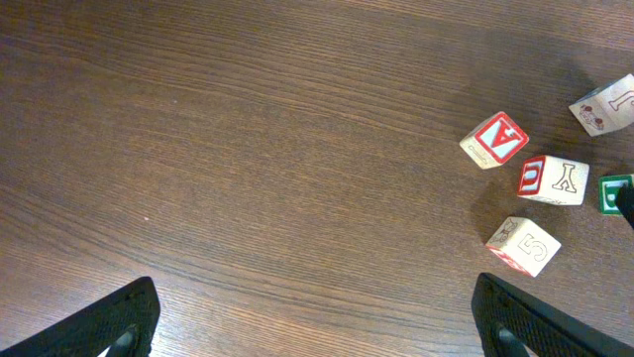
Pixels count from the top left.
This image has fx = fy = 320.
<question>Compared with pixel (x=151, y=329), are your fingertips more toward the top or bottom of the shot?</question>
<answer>top</answer>
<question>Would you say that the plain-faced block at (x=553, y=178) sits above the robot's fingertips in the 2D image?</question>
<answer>yes</answer>
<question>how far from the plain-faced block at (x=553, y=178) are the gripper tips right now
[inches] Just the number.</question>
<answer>9</answer>
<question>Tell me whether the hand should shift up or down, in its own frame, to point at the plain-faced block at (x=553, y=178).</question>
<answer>down</answer>
